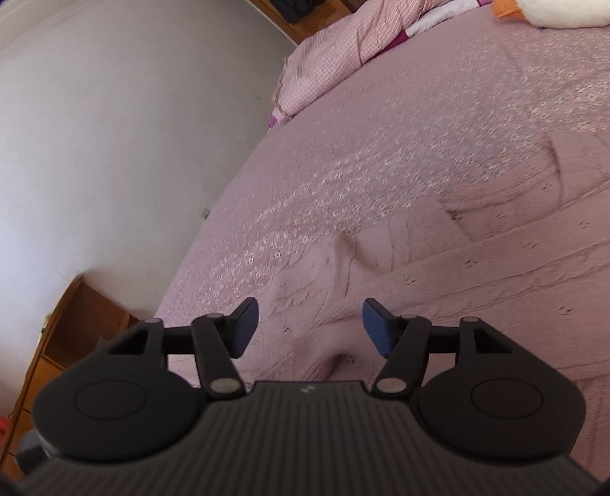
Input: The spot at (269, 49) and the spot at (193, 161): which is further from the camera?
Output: The spot at (269, 49).
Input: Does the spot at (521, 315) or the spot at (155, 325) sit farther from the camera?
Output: The spot at (521, 315).
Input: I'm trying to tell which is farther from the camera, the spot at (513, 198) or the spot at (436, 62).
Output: The spot at (436, 62).
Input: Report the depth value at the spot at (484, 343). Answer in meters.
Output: 0.07 m.
